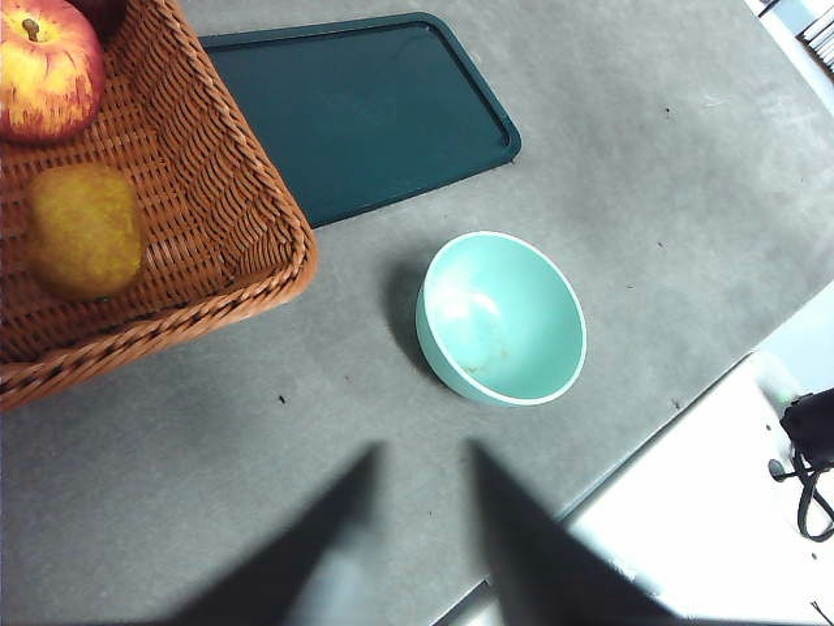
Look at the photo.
Q: Do you agree or disagree: the gripper isn't to the right of the red-yellow apple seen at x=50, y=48 in the wrist camera image.
(A) agree
(B) disagree
A: B
Q: To drop the wicker basket seen at x=230, y=254 out of the shot soonest, which way should the camera pan, right or left?
(A) left
(B) right
A: B
